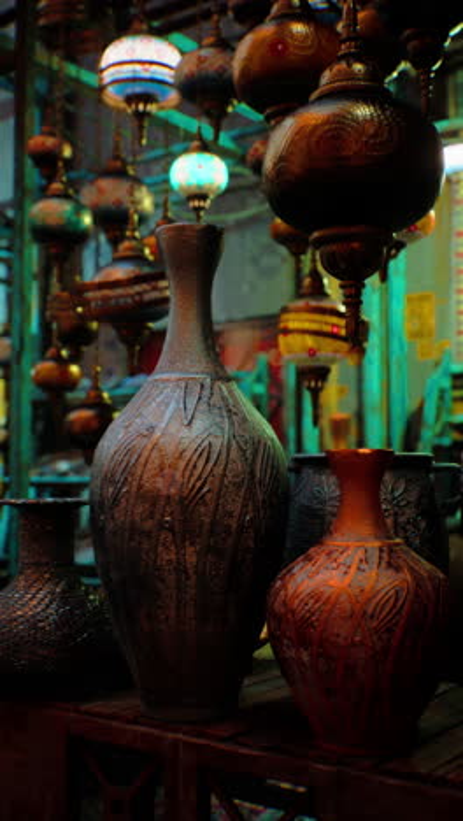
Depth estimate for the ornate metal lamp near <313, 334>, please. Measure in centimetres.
242.8
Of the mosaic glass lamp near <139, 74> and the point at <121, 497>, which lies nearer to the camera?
point at <121, 497>
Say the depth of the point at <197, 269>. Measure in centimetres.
161.6
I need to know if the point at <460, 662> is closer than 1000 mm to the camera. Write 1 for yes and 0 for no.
0
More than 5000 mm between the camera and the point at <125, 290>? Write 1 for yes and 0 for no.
0
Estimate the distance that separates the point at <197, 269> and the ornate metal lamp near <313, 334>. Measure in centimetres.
83.3
